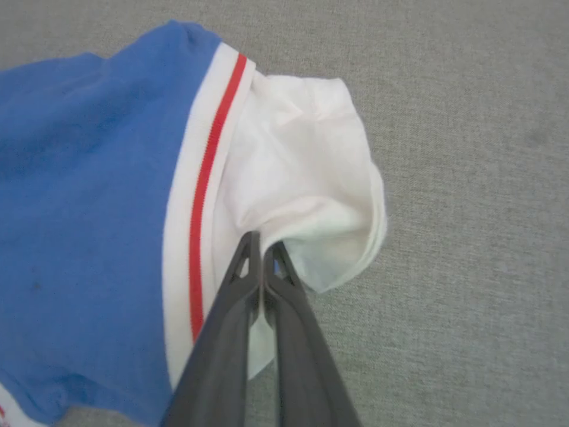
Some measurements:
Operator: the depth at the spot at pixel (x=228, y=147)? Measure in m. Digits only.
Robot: 0.127
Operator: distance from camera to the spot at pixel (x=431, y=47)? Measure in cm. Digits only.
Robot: 18.8
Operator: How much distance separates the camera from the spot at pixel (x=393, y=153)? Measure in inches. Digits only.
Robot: 6.3
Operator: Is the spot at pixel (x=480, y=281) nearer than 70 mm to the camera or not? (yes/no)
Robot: No
